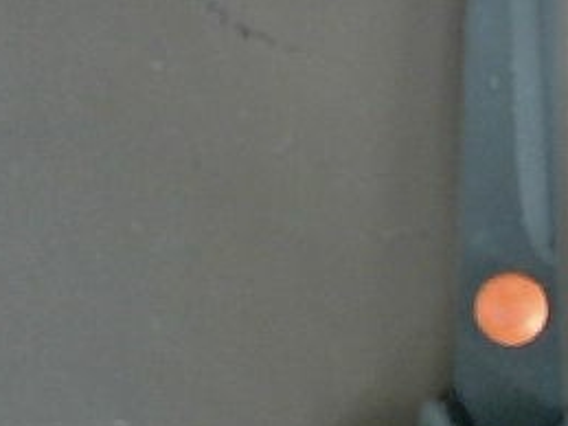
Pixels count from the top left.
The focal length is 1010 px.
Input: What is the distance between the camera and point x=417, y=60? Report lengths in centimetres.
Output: 14.1 centimetres
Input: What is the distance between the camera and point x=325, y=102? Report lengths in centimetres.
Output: 14.3 centimetres
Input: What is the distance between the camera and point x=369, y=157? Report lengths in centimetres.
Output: 14.3 centimetres
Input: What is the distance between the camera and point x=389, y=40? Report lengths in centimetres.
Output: 14.1 centimetres
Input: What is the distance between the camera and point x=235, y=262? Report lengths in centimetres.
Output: 14.6 centimetres
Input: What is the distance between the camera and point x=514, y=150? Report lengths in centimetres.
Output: 14.0 centimetres
